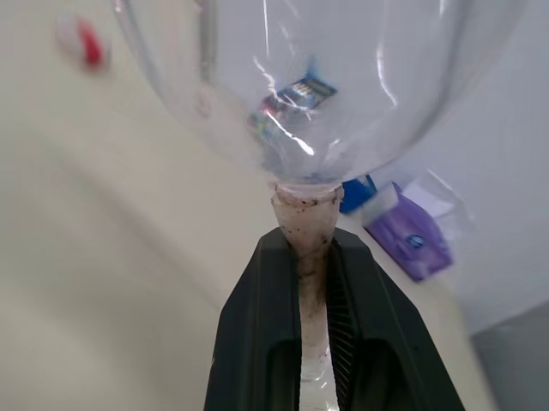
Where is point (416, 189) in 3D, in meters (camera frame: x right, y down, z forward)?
(0.222, -0.023, 0.510)

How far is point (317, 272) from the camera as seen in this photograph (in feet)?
0.277

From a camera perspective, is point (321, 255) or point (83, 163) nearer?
point (321, 255)

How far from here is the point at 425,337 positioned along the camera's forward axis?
0.062 meters

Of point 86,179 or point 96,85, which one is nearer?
point 86,179

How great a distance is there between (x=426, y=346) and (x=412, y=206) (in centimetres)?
44.4

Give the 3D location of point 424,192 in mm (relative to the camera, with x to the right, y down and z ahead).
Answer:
(234, -19, 511)

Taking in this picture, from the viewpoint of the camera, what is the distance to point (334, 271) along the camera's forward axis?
0.261 ft

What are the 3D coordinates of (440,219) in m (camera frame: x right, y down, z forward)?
(0.264, 0.023, 0.520)

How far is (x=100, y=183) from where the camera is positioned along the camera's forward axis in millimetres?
196

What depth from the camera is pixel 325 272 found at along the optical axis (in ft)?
0.281

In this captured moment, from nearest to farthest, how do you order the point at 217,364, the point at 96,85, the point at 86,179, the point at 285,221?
the point at 217,364
the point at 285,221
the point at 86,179
the point at 96,85

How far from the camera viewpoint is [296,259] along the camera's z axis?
8.2 cm

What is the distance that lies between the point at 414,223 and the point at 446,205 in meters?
0.108

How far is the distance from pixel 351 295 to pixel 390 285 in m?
0.011

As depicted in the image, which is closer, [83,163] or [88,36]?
[83,163]

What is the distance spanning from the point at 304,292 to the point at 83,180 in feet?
0.513

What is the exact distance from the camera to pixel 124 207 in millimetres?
197

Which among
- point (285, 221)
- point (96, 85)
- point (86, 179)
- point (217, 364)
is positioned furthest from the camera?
point (96, 85)

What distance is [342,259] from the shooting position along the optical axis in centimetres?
7.8

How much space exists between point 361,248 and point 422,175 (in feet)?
1.591

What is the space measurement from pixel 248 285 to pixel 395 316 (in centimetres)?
2.9

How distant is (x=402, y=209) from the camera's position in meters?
0.452
